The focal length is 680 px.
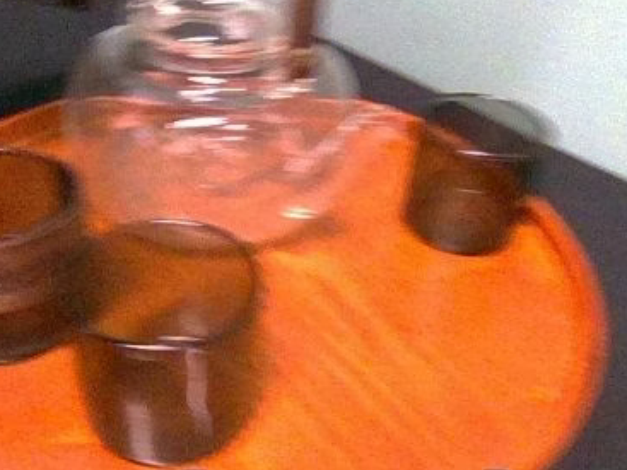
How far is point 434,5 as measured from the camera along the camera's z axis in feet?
1.72

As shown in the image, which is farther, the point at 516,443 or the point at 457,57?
the point at 457,57

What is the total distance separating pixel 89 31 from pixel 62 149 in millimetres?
201

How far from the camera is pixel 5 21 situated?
1.859 feet

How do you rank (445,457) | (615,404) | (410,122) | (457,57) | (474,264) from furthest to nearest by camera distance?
(457,57)
(410,122)
(474,264)
(615,404)
(445,457)

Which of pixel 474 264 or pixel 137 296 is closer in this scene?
pixel 137 296

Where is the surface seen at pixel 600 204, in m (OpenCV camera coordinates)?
(0.179, -0.019, 0.419)

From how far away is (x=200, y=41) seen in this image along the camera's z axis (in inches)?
11.95

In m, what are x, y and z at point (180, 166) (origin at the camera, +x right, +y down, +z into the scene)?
(-0.059, -0.030, 0.302)

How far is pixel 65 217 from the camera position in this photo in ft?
0.83

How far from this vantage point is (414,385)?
0.27 m

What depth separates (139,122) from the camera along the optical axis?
0.30 metres

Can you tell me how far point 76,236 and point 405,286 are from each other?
0.505 feet

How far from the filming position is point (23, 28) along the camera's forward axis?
22.04 inches

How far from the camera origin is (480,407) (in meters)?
0.27

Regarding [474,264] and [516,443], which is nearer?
[516,443]

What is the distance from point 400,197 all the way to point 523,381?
5.75 inches

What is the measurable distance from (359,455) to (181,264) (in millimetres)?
99

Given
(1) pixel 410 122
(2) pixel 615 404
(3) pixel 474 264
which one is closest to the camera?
(2) pixel 615 404

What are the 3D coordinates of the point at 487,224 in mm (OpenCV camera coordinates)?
(89, -5, 345)

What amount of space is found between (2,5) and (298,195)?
41.8 centimetres

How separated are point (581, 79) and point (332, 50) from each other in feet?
0.72

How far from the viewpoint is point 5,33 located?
1.793 ft
